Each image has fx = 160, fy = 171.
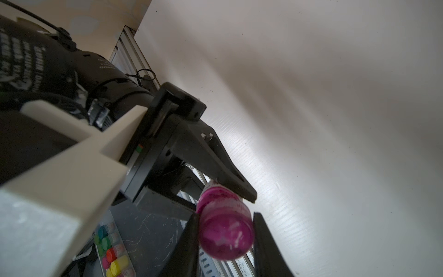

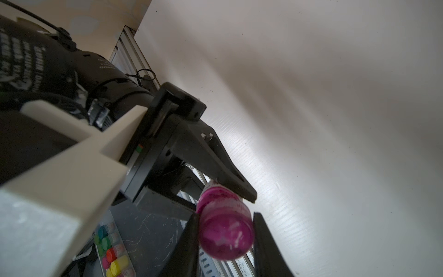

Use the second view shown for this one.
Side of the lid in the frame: left.
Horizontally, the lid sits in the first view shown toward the left.
